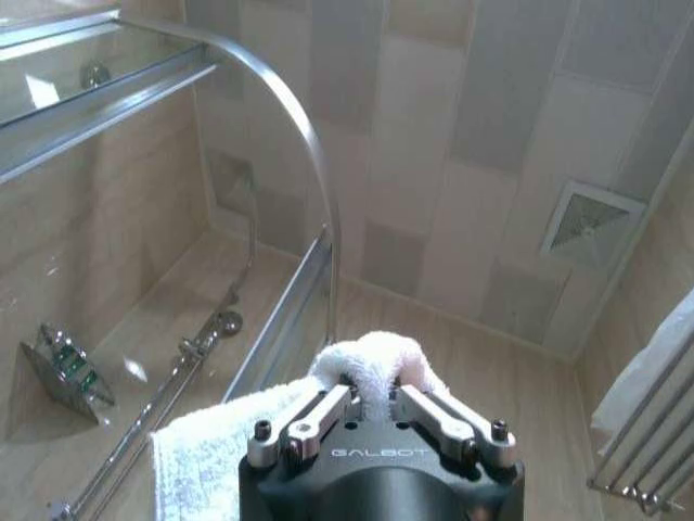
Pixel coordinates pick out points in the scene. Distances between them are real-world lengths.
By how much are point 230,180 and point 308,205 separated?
0.40 metres

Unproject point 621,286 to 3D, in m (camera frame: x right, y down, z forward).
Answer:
(1.073, 0.056, 1.369)

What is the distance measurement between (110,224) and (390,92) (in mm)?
1158

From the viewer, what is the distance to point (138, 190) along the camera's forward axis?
1.46 m

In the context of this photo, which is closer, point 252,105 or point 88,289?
point 88,289

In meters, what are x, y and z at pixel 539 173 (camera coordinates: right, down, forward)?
(0.730, -0.269, 1.339)

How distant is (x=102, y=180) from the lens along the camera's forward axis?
4.266 feet

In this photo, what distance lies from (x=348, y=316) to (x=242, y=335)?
47.9cm

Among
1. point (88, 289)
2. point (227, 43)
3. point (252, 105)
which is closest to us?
point (227, 43)

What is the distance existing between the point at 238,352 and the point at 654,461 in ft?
4.45

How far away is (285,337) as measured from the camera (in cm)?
108.2

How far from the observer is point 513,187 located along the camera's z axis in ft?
4.57

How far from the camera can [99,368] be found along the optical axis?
1339 mm

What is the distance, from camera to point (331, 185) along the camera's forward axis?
4.051 feet

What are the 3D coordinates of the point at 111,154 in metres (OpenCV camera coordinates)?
(-0.888, -0.315, 1.317)

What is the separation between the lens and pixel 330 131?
154.6 cm

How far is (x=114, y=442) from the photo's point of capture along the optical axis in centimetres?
118.3

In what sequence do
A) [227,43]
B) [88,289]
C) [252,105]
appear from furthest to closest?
[252,105] → [88,289] → [227,43]

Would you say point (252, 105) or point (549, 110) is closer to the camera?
point (549, 110)

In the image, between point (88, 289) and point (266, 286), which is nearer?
point (88, 289)

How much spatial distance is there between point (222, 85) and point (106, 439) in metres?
1.16

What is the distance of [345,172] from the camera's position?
1.60 m

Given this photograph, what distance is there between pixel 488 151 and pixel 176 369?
1.37 m
